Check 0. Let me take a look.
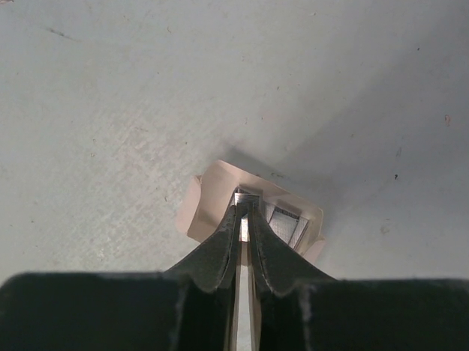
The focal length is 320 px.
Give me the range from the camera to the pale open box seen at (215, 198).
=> Roughly 15.6 cm.
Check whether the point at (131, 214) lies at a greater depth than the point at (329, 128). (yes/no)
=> Yes.
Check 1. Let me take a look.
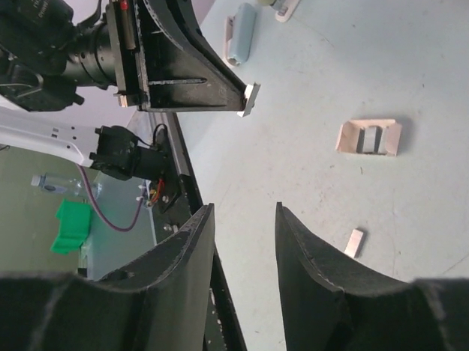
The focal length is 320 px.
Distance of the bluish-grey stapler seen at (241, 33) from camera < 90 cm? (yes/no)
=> Yes.
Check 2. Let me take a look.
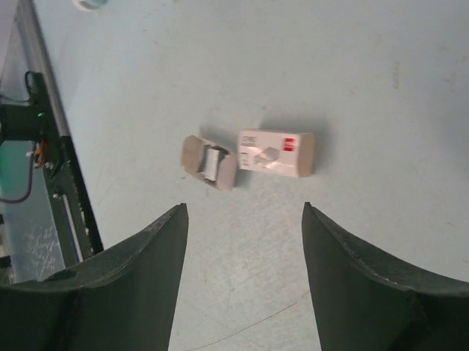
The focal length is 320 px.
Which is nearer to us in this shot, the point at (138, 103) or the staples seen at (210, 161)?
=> The staples seen at (210, 161).
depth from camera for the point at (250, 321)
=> Roughly 27.1 cm.
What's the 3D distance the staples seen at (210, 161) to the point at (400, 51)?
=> Roughly 16.3 cm.
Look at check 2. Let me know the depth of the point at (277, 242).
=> Roughly 24.8 cm.
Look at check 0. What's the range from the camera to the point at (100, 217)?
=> Roughly 18.7 cm.
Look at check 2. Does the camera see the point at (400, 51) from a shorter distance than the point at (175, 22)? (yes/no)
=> Yes.
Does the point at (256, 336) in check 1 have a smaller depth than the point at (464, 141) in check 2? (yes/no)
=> No.
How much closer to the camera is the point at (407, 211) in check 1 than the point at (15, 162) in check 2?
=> 49.7 cm.
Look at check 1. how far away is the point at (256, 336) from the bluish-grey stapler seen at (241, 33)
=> Roughly 45.4 cm.
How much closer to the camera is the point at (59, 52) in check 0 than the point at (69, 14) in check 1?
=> 12.7 cm.
